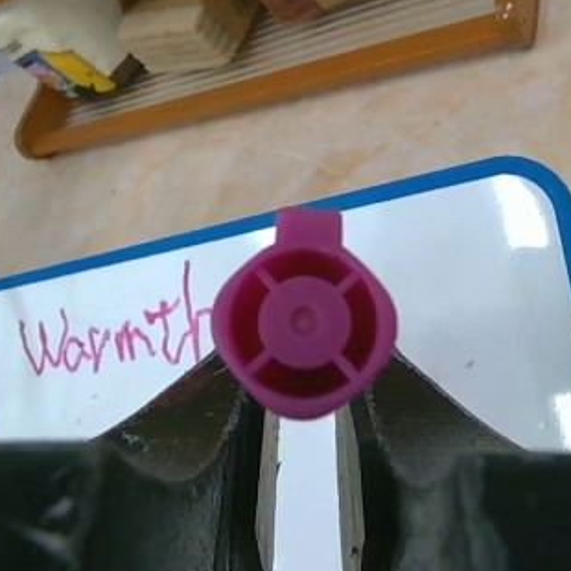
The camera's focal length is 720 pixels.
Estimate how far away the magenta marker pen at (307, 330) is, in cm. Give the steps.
Physical size ≈ 1.7 cm
Opposite edges: (260, 252), (350, 400)
Size in pixels = sqrt((350 - 260)^2 + (400 - 252)^2) = 173 px
Distance = focal length * physical size / size in pixels = 720 * 1.7 / 173 = 7.1 cm
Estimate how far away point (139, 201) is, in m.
0.580
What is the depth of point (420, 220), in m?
0.237
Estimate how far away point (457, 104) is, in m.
0.443
